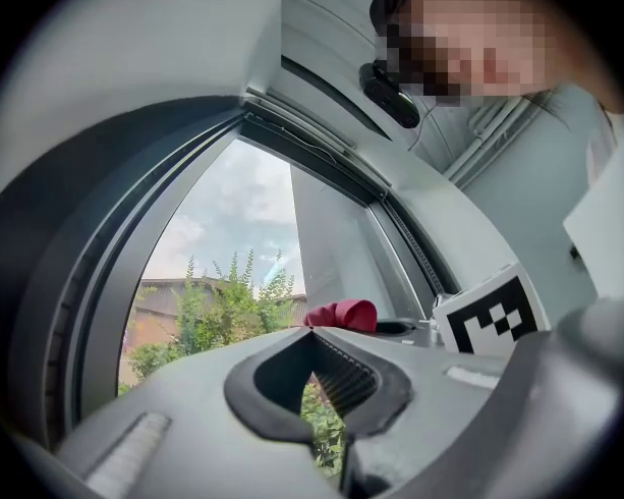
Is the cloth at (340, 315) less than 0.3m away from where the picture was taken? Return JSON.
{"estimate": true}

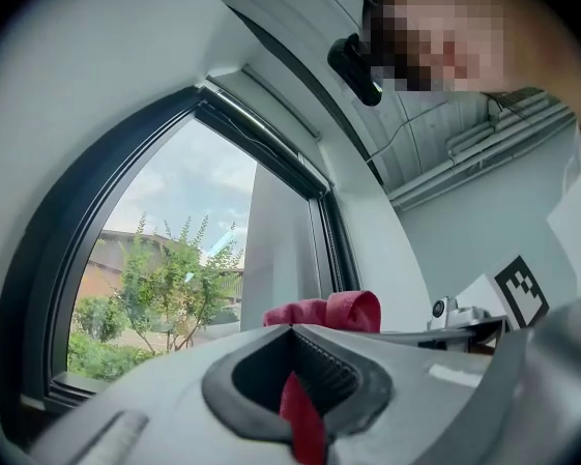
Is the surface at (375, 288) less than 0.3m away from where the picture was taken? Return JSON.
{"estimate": false}

